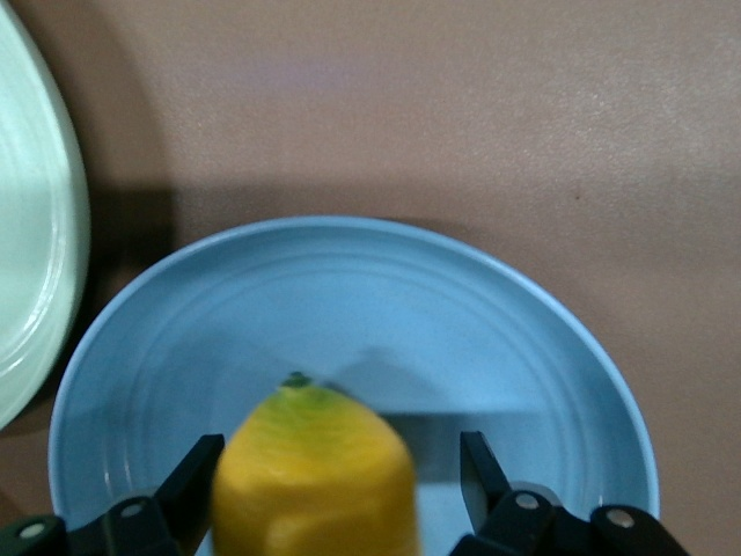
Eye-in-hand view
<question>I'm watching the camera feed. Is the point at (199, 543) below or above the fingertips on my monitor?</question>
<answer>In the shot, the point at (199, 543) is below the fingertips.</answer>
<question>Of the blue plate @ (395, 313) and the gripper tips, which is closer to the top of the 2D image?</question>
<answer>The blue plate @ (395, 313) is nearer the top of the 2D image than the gripper tips.</answer>
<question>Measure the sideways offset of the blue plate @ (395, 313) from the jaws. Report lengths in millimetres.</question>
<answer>18 millimetres to the right to line up with the blue plate @ (395, 313).</answer>
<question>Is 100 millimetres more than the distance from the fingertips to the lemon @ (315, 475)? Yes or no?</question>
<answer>yes</answer>
